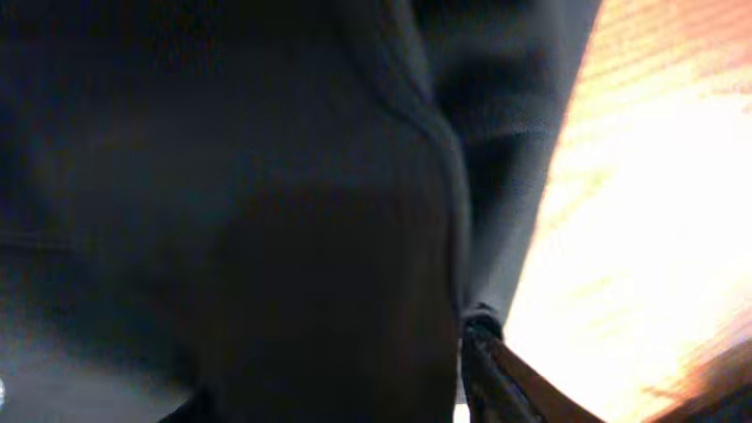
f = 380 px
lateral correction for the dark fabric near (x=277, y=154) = Left: 1.3 in.
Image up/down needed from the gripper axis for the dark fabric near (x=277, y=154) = Up.
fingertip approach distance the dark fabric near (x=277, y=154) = 1.9 in.
